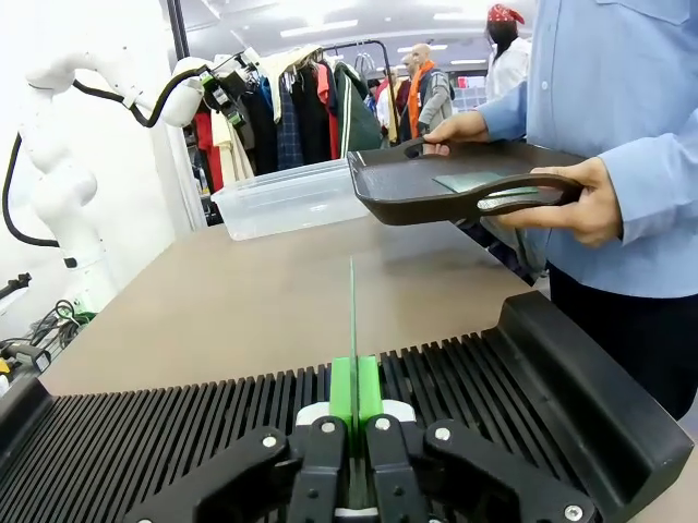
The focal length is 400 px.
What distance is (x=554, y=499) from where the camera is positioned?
0.069 meters

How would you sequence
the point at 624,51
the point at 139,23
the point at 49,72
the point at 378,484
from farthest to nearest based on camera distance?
the point at 139,23 > the point at 49,72 > the point at 624,51 > the point at 378,484

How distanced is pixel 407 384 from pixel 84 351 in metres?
0.417

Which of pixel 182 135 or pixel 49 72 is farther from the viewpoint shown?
pixel 182 135

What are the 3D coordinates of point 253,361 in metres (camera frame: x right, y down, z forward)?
(-0.089, 0.085, 0.352)

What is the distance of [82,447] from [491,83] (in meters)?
2.612

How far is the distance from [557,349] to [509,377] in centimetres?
4.2

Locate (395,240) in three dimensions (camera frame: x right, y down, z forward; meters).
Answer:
(0.071, -0.046, 0.607)

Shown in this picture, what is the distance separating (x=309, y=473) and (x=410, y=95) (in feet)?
11.638

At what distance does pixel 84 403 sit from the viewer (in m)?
0.276

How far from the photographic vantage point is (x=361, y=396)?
127mm

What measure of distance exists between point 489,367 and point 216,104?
720 millimetres

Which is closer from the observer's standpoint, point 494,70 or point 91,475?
point 91,475

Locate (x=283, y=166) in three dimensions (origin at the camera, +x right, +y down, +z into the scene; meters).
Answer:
(-0.330, -0.515, 1.897)

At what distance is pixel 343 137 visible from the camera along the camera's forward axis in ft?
5.898

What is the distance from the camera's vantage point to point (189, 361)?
14.39 inches

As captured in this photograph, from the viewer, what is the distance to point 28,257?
5.140 ft

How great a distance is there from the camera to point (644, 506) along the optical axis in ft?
0.416

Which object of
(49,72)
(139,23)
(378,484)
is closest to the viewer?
(378,484)

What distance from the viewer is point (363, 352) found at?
335 millimetres

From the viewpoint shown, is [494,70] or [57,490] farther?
[494,70]

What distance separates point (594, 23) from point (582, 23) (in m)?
0.021

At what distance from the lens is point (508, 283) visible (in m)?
0.399
